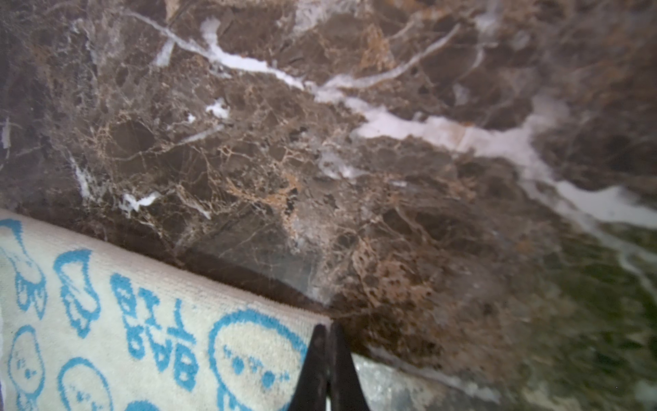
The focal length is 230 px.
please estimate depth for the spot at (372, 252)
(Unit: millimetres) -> 90 mm.
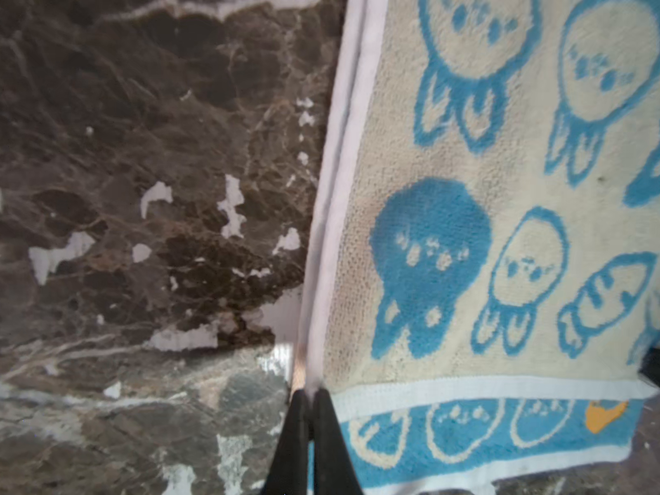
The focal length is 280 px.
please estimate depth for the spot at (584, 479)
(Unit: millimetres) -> 217 mm.
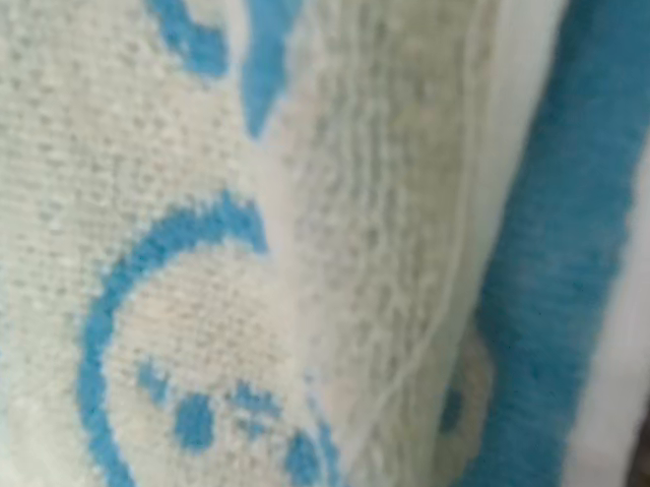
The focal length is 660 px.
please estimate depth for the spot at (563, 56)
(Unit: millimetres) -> 64 mm.
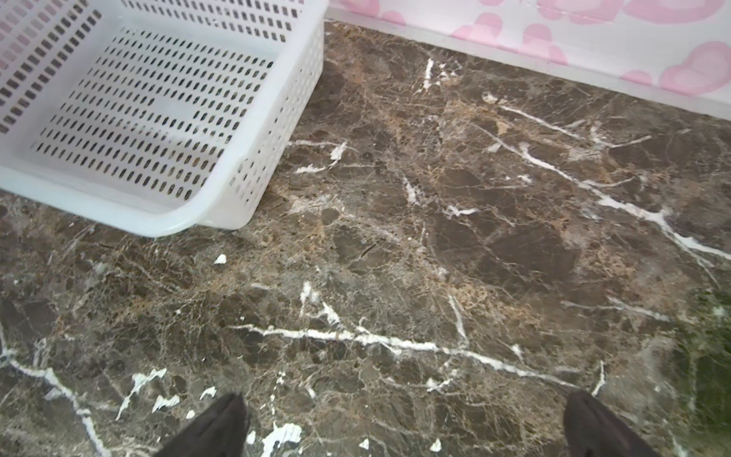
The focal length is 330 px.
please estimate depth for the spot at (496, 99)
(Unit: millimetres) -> 328 mm.
